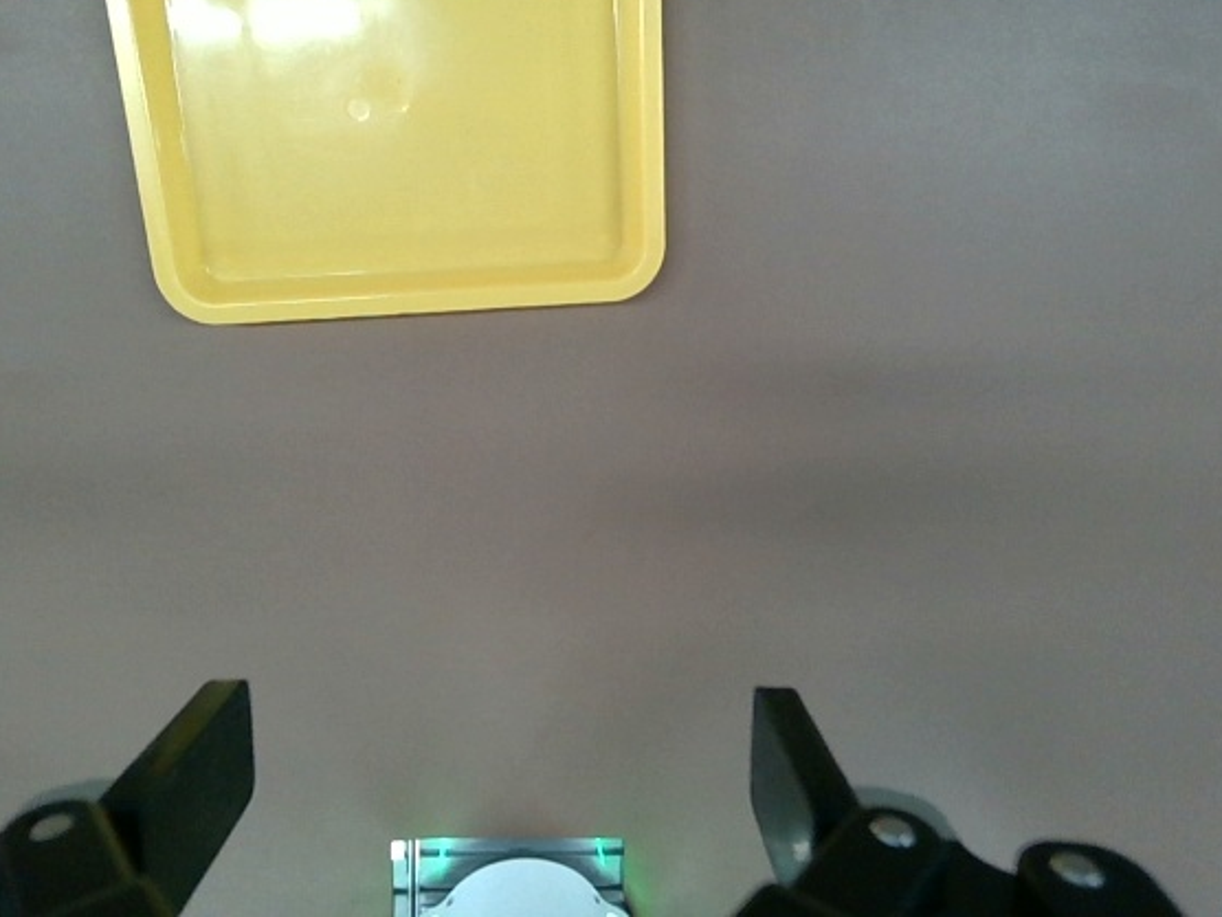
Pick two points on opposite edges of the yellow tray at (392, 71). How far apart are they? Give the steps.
Real span ≈ 34.0 cm
Edge pixels: (124, 101), (660, 83)
Span in the image = √((660 − 124)² + (101 − 83)²) = 536 px
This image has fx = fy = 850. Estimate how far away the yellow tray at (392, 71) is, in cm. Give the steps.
Distance = focal length × real span / span in the image = 850 × 34.0 / 536 = 53.9 cm
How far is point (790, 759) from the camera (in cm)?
12.2
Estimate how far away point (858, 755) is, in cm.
71.5
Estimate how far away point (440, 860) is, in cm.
71.9
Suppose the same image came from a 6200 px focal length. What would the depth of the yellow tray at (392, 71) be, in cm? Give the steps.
Distance = focal length × real span / span in the image = 6200 × 34.0 / 536 = 393.3 cm
